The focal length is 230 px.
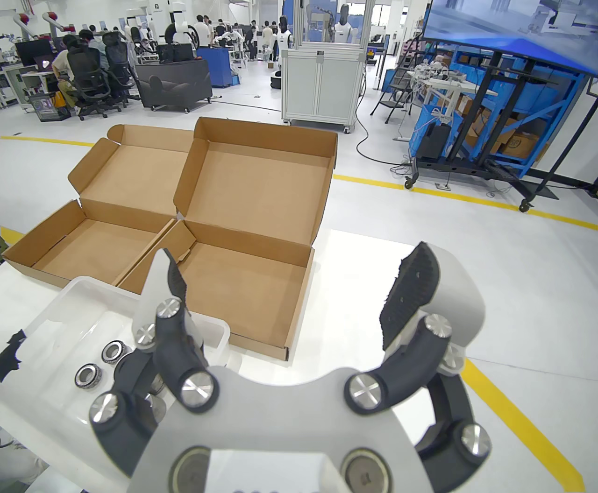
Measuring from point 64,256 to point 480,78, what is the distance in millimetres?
2797

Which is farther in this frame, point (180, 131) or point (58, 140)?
point (58, 140)

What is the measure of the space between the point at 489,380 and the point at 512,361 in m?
0.172

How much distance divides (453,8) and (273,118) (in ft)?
7.732

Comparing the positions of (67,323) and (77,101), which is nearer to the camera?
(67,323)

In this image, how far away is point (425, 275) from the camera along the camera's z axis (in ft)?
0.270

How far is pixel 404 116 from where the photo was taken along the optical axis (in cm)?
339.5

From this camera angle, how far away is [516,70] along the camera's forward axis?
4.121ft

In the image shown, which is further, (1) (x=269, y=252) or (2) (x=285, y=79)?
(2) (x=285, y=79)

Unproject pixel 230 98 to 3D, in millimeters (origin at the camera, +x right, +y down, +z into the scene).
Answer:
(-1053, -2397, 3812)

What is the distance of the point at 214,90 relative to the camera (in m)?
4.201

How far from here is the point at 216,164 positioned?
0.519m

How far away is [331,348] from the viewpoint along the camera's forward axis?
0.384 meters

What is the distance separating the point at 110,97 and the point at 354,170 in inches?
147.92

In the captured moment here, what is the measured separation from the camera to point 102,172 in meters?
0.605

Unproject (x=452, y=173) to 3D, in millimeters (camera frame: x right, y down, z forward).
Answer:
(1600, -625, 2125)

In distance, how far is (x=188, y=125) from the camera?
2844 mm
